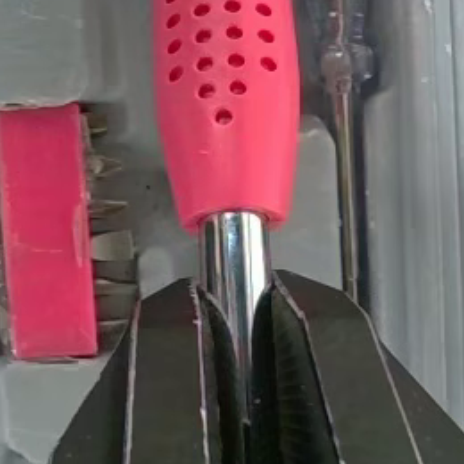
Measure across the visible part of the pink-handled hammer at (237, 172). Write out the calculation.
Actual span ≈ 1.7 cm
Edge pixels: (169, 175), (292, 170)
Apparent span = √((292 - 169)² + (175 - 170)²) = 123 px
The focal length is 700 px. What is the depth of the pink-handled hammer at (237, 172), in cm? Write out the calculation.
Distance = focal length · actual span / apparent span = 700 · 1.7 / 123 = 9.7 cm
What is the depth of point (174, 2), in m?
0.103
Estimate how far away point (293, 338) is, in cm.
7.9
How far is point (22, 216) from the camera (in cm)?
12.3
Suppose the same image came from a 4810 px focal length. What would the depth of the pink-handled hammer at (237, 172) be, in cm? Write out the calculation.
Distance = focal length · actual span / apparent span = 4810 · 1.7 / 123 = 66.5 cm
